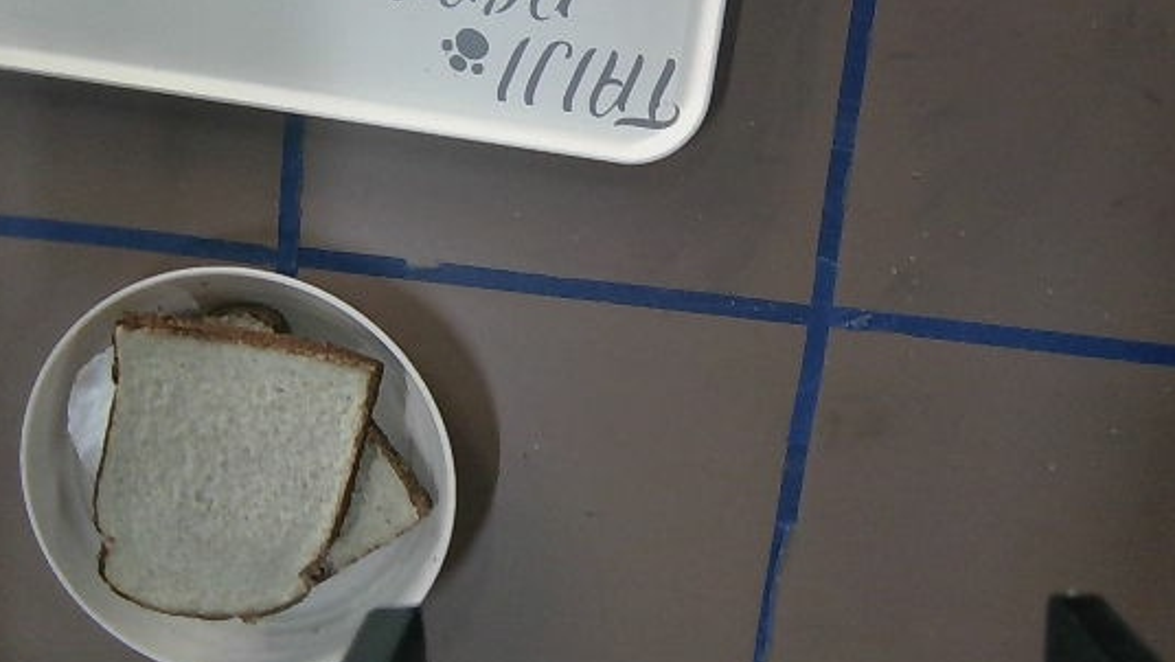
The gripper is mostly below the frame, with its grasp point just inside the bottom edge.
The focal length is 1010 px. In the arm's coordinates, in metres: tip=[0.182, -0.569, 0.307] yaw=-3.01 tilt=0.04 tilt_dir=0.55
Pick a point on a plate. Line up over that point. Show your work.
Plate: pixel (301, 641)
Going straight down, the gripper lands at: (704, 311)
Error right in the image ~ -0.197 m
Error up in the image ~ -0.160 m
Image right, in the arm's axes = (cos(yaw), sin(yaw)) = (cos(-3.01), sin(-3.01)) = (-0.991, -0.131)
Image up, in the arm's axes = (-sin(yaw), cos(yaw)) = (0.131, -0.991)
Move = error right * image right + error up * image up = -0.197 * (-0.991, -0.131) + (-0.160) * (0.131, -0.991) = (0.174, 0.184) m
New position = tip + move = (0.182, -0.569) + (0.174, 0.184) = (0.356, -0.385) m
Length of the move = sqrt(0.174**2 + 0.184**2) = 0.253 m
Lined up before moving (within 0.02 m)? 0.253 >= 0.02, so no
